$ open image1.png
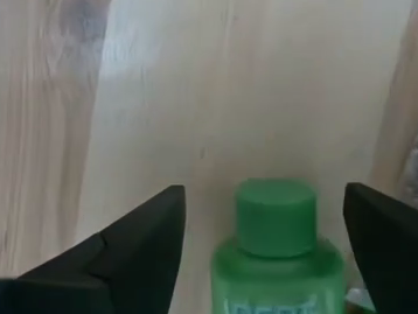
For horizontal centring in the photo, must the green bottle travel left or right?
Left.
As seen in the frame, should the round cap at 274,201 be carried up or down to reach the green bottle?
Down.
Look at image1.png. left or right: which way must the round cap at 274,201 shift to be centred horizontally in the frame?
Left.
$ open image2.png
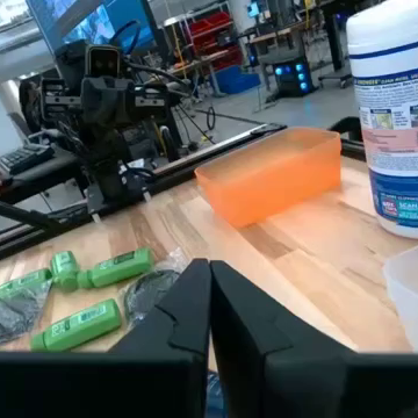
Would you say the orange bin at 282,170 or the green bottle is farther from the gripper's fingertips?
The orange bin.
